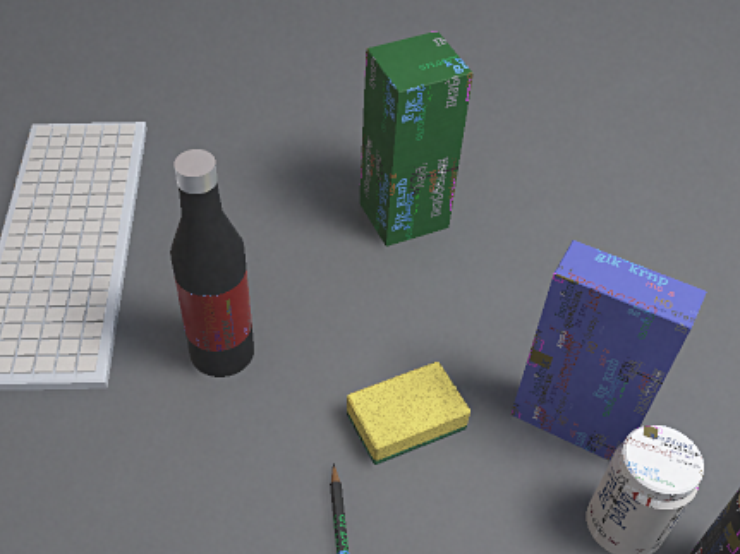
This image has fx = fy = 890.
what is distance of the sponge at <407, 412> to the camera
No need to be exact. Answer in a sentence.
The camera sees the sponge at <407, 412> at a depth of 0.75 m.

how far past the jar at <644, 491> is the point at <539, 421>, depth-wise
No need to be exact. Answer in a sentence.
From the camera, the point at <539, 421> is more distant than the jar at <644, 491> by 0.14 m.

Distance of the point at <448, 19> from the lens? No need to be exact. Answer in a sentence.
The camera is separated from the point at <448, 19> by 1.18 m.

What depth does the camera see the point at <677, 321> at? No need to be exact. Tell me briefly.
The point at <677, 321> is at a depth of 0.62 m.

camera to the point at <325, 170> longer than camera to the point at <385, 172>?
Yes

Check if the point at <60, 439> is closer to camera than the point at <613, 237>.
Yes

